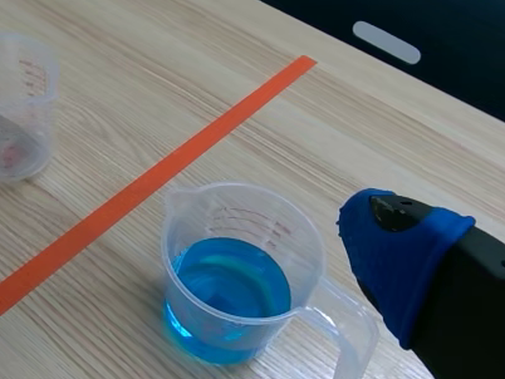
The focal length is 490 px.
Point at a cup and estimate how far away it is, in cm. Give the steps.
Location: (244, 255)
Edges: (235, 361), (296, 207)
Size in the image = √((296 − 235)² + (361 − 207)²) = 166 px
Real size ≈ 10.4 cm
Depth = focal length × real size ÷ size in the image = 490 × 10.4 ÷ 166 = 30.7 cm
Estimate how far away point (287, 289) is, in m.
0.323
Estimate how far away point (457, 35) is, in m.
0.654
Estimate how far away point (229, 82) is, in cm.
51.6
